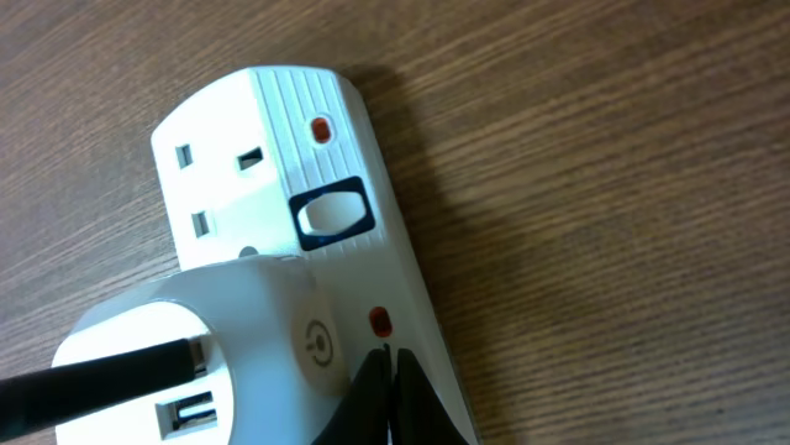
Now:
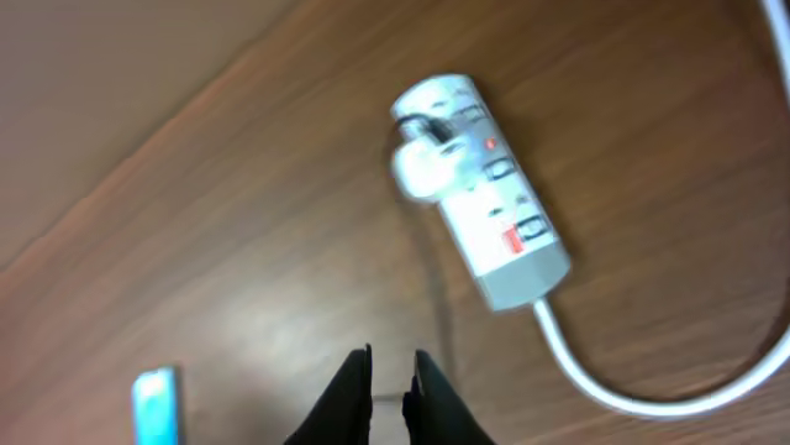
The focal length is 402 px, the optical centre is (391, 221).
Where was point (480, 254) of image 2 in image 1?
out of view
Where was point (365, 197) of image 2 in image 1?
hidden
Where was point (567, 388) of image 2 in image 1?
out of view
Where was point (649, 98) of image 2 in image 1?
out of view
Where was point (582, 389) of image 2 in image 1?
out of view
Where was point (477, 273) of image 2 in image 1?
out of view
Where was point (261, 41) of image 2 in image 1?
out of view
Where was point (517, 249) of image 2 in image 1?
out of view
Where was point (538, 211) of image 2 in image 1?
out of view
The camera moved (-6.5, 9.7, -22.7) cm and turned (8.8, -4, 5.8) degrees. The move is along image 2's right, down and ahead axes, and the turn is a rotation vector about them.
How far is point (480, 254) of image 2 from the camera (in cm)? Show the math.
Match in image 1: out of view, so can't triangulate
Depth by eye: about 30.6 cm
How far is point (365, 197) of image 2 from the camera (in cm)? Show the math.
Match in image 1: hidden, so can't triangulate
Depth by eye: about 38.5 cm
